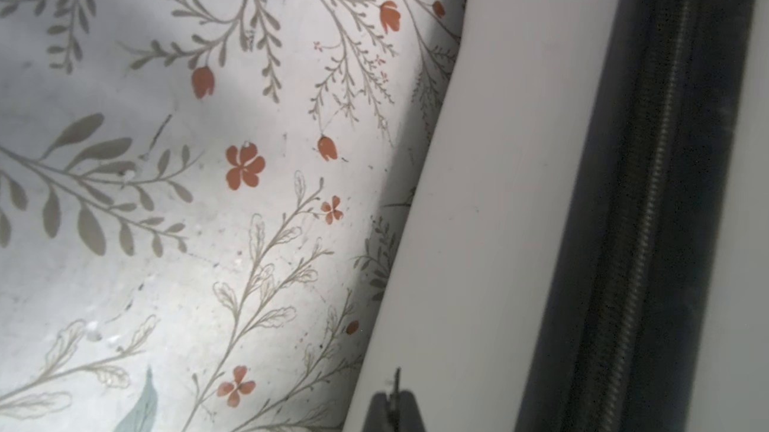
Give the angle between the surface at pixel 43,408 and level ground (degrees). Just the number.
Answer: 0
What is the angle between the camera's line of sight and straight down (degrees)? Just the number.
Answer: 45
